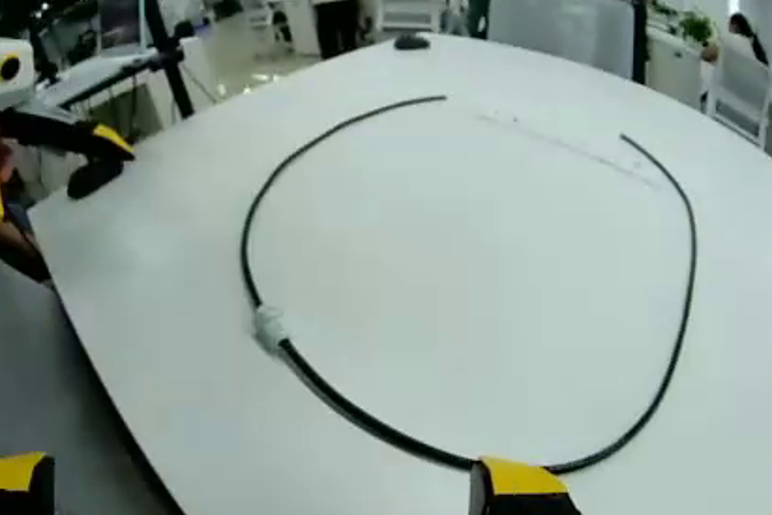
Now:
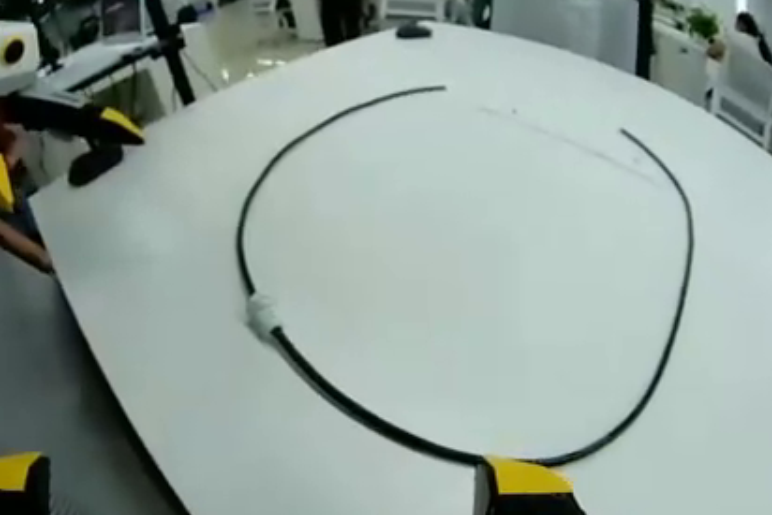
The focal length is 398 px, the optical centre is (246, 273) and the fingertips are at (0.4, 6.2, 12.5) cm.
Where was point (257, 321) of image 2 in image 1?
[265, 333]
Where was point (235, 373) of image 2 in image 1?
[239, 384]
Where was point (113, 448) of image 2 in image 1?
[113, 461]
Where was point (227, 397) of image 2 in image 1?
[233, 410]
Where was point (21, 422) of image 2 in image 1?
[21, 433]
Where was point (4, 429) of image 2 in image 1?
[3, 440]
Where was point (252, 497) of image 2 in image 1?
[257, 509]
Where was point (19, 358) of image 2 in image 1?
[17, 371]
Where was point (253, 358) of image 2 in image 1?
[260, 370]
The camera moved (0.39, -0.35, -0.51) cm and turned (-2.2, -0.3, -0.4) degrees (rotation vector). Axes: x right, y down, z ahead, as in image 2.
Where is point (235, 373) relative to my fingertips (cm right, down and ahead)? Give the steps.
Match in image 1: (239, 384)
Lens distortion: small
Corrected for the turn = (239, 384) rotated by (2.2, 0.3, 0.4) degrees = (240, 368)
Disparity in x = 240 - 235 = 5 px, too small to triangulate
Estimated depth: about 26.6 cm
Right of the camera: about -0.8 cm
Down from the camera: about 6.9 cm
From the fingertips = (right, down, depth) - fingertips = (-0.8, 6.9, 26.6) - (0.4, 6.2, 12.5) = (-1.2, 0.7, 14.1) cm
Would the fingertips close on that exact spot? no
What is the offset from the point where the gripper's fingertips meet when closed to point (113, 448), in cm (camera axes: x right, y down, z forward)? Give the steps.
Match in image 1: (113, 461)
Lens distortion: too large to triangulate
Estimated depth: about 25.7 cm
Right of the camera: about -9.6 cm
Down from the camera: about 12.7 cm
From the fingertips = (right, down, depth) - fingertips = (-9.6, 12.7, 25.7) - (0.4, 6.2, 12.5) = (-10.0, 6.5, 13.2) cm
Would the fingertips close on that exact spot? no
